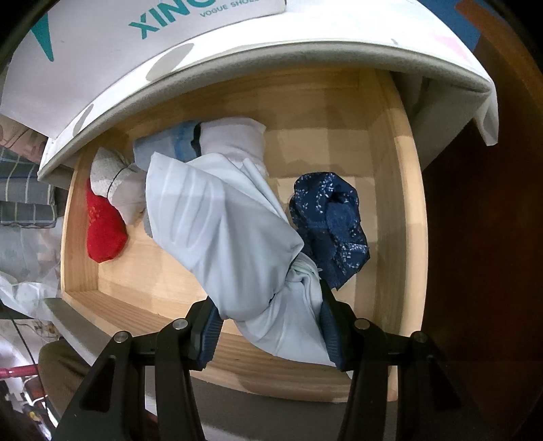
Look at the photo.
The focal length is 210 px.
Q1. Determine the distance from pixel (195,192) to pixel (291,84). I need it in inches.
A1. 8.8 in

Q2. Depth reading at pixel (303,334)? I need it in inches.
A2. 3.6 in

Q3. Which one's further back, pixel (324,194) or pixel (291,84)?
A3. Pixel (291,84)

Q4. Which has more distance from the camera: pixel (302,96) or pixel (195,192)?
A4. Pixel (302,96)

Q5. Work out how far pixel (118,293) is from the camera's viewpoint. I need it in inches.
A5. 10.6 in

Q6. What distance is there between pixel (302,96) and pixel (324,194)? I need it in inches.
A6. 6.7 in

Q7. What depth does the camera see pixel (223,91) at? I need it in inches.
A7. 9.3 in

